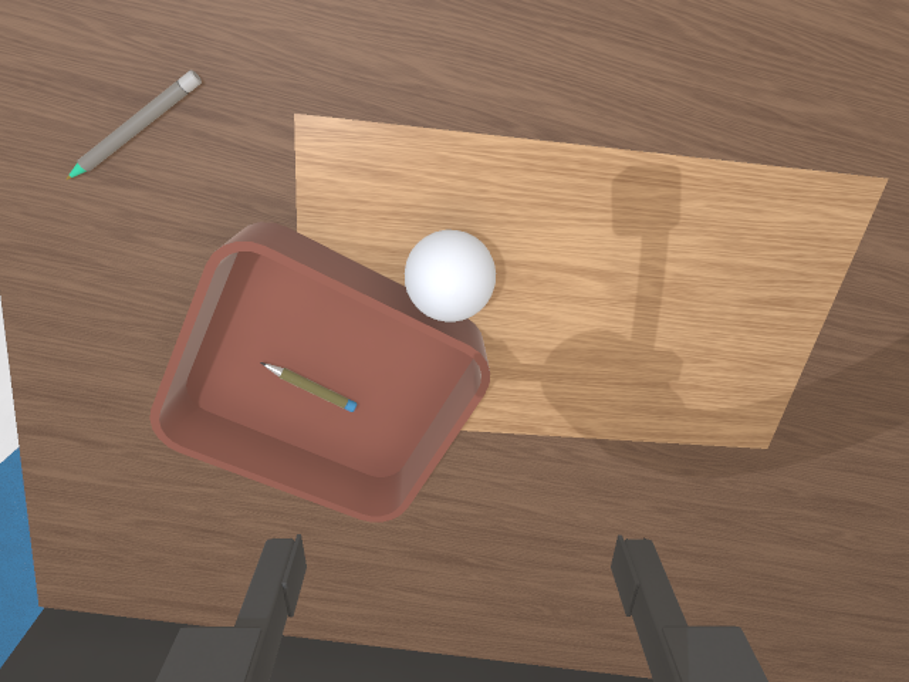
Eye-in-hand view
Does reaching the pen at pixel (137, 122) mean moving the hand left or right?
Answer: With respect to the fingers, the pen at pixel (137, 122) is located on the left.
Calculate the end-effector-frame translation, excluding approach, that aligns the gripper with the surface at (439, 2).
Answer: Before approaching the surface at (439, 2), the arm must first move 1 centimetre left and 15 centimetres up.
what is distance of the bin at pixel (330, 351) to the camera
Answer: The distance from the camera to the bin at pixel (330, 351) is 44 centimetres.
How far do the arm's fingertips sit from the ball at pixel (449, 276)?
Answer: The Euclidean distance from the gripper fingertips to the ball at pixel (449, 276) is 23 centimetres.
would 10 centimetres of forward travel leave the gripper short of the pen at pixel (137, 122)
Answer: yep
For alignment with the surface at (262, 24), how should the TCP move across and up or down in its own frame?
Answer: The horizontal and vertical correction to target the surface at (262, 24) is 12 centimetres left and 14 centimetres up.
Along the gripper's own up/down axis, how far is the pen at pixel (137, 122) from the gripper's pointing line?
Answer: In end-effector coordinates, the vertical delta from the gripper's pointing axis to the pen at pixel (137, 122) is 8 centimetres up.
tcp to the pen at pixel (311, 387) along the approach axis, how far
Answer: Depth-wise, along the approach, the pen at pixel (311, 387) lies in front of the fingers by 27 centimetres.
